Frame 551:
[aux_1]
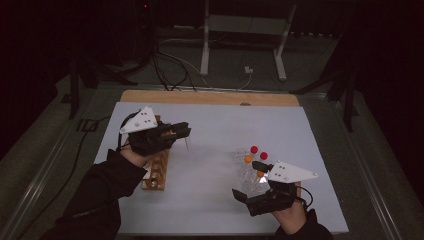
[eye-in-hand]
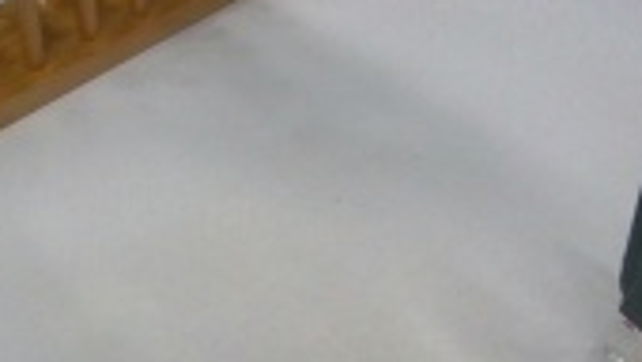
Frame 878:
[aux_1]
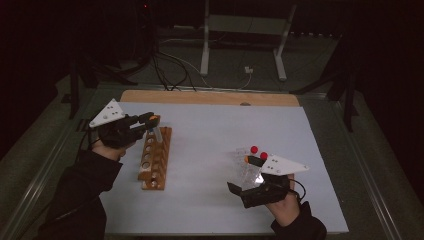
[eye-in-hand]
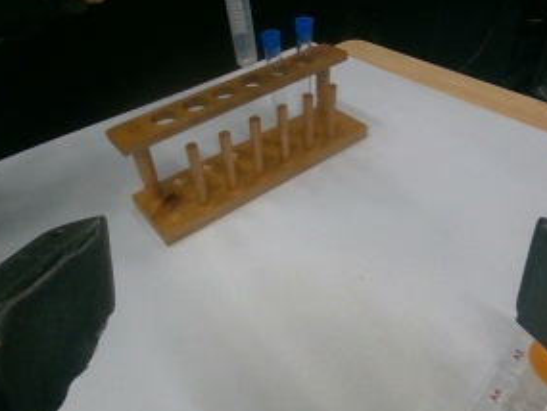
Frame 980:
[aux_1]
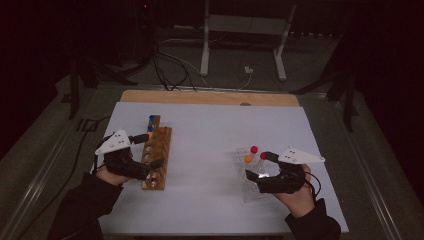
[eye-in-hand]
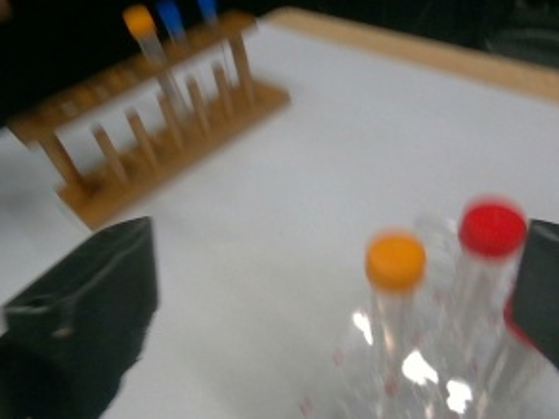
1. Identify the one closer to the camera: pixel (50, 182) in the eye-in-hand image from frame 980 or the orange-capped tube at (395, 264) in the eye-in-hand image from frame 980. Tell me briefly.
the orange-capped tube at (395, 264) in the eye-in-hand image from frame 980
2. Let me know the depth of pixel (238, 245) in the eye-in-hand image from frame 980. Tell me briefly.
That's 31.8 centimeters.
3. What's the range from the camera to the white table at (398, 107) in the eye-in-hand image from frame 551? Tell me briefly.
Somewhere near 37.5 centimeters.
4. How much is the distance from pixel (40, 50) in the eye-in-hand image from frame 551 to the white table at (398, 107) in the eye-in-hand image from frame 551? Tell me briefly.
Around 16.2 centimeters, point to point.
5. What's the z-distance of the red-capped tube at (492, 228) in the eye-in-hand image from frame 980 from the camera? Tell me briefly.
Maybe 13.7 centimeters.
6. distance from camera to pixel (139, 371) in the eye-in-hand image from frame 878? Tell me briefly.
26.6 centimeters or so.
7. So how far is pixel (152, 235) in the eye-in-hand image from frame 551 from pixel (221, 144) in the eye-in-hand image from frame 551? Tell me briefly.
roughly 5.5 centimeters
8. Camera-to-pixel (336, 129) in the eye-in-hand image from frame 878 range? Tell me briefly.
The depth is 43.7 centimeters.
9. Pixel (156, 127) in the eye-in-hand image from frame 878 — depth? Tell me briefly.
Maybe 33.0 centimeters.
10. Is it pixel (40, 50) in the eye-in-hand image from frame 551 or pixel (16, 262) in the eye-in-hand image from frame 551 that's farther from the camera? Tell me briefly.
I think pixel (40, 50) in the eye-in-hand image from frame 551.
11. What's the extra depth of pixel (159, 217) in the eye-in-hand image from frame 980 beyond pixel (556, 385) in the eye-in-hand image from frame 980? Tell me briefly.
Looks like 13.9 centimeters.
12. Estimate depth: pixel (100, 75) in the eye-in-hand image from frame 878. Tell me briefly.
112.9 centimeters or so.
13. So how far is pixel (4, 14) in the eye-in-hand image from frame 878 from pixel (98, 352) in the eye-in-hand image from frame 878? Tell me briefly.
Best guess: 23.9 centimeters.
